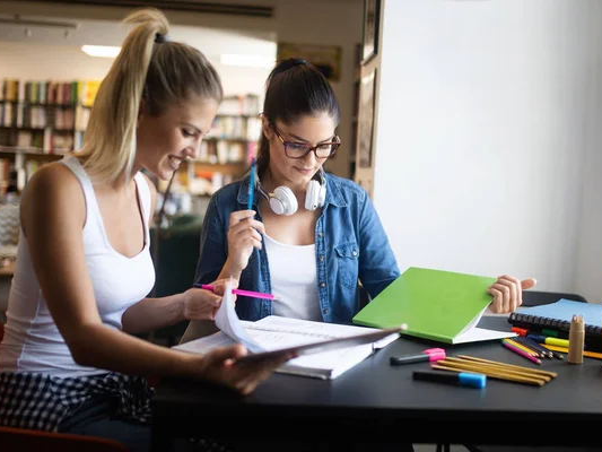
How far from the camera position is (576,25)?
226 cm

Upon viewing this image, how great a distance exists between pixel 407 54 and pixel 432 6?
20cm

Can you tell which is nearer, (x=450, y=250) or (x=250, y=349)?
(x=250, y=349)

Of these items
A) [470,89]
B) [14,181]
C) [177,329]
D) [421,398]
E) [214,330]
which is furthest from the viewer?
[14,181]

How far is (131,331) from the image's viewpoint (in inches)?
55.6

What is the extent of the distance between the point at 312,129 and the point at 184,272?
241cm

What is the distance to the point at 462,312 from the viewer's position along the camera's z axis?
131cm

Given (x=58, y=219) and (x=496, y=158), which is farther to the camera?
(x=496, y=158)

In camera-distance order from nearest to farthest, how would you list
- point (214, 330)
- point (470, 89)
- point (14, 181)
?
1. point (214, 330)
2. point (470, 89)
3. point (14, 181)

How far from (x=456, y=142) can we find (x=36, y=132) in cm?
742

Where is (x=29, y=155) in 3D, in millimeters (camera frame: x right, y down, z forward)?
(-3839, -1000, 8348)

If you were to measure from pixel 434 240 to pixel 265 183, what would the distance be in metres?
0.84

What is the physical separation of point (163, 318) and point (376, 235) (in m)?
0.73

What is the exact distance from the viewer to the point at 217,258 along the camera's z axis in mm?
1699

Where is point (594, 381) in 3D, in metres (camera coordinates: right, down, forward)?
(0.51, 0.27, 1.04)

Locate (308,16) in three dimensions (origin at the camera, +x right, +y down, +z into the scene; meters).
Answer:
(0.08, -2.26, 6.42)

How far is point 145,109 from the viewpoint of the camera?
1146mm

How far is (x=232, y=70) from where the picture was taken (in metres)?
8.74

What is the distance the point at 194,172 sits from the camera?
8.55m

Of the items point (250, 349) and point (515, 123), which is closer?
point (250, 349)

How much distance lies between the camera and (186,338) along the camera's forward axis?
1.50 metres

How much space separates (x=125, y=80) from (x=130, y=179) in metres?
0.24

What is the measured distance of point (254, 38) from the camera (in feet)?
23.7
